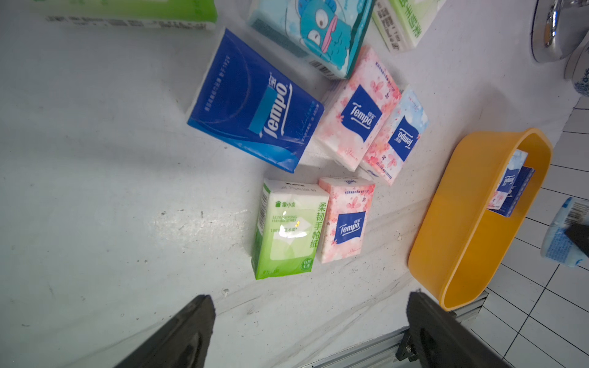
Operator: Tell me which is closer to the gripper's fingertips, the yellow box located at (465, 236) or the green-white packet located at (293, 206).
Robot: The green-white packet
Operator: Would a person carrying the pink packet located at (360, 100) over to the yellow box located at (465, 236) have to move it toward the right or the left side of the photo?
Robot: Right
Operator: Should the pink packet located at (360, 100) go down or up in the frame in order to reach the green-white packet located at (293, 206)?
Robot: Down
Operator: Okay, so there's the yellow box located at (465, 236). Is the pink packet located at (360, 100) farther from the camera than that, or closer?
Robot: Closer
